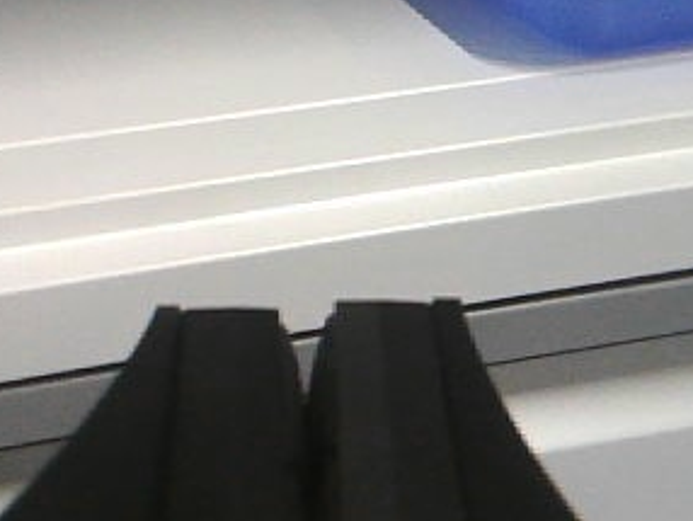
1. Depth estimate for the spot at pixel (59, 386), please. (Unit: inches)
11.6
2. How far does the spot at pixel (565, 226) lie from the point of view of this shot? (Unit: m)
0.307
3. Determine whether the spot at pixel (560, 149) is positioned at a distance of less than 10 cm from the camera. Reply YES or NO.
NO
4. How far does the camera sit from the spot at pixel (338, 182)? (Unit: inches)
12.4
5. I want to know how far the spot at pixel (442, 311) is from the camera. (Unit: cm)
11.5
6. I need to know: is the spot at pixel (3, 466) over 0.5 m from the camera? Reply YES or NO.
NO
